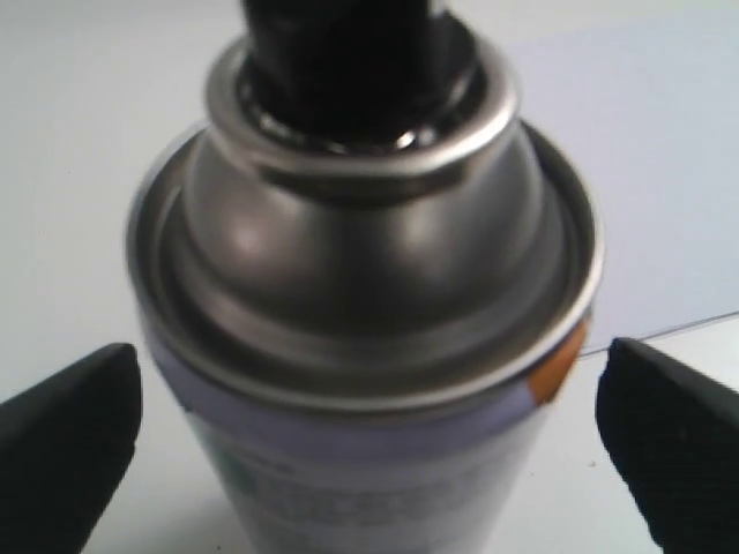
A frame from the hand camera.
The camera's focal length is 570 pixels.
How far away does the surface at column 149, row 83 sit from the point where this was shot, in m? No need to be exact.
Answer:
0.34 m.
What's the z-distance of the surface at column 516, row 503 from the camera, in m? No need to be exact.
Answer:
0.18 m.
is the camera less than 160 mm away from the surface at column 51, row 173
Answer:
No.
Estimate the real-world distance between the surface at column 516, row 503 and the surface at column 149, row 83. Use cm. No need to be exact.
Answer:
29 cm.
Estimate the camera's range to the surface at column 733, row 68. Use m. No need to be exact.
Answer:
0.34 m.
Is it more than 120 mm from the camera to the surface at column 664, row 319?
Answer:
Yes.
